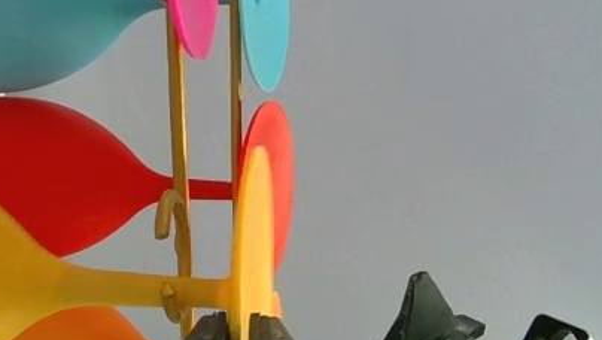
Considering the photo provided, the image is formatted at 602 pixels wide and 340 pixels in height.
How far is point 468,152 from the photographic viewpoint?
0.71 metres

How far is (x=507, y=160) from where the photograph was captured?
2.335ft

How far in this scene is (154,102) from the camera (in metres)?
0.72

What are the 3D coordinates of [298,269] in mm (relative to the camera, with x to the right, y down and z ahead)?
(-4, 122, 778)

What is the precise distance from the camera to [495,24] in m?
0.67

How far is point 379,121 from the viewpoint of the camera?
70.7 centimetres

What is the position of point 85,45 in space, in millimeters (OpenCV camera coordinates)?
(-91, -52, 271)

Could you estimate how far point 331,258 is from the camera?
2.522 feet

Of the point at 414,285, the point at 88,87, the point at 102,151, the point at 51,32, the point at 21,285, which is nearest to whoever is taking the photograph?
the point at 21,285

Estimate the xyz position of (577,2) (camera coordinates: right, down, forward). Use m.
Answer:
(0.263, -0.158, 0.654)

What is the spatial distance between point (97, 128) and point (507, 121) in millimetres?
512

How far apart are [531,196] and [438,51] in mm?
192

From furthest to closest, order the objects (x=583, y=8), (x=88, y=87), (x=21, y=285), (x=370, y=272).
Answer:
(x=370, y=272)
(x=88, y=87)
(x=583, y=8)
(x=21, y=285)

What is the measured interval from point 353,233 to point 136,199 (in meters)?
0.49

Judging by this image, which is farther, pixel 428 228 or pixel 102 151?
pixel 428 228

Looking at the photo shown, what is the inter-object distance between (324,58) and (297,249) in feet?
0.74

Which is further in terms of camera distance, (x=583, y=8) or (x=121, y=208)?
(x=583, y=8)

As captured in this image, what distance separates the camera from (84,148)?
0.28m

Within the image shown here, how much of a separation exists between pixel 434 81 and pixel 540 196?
0.18 metres

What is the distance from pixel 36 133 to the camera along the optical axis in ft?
0.91

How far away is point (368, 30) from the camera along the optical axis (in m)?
0.68

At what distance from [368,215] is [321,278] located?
10.1 centimetres

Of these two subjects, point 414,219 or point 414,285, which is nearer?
point 414,285
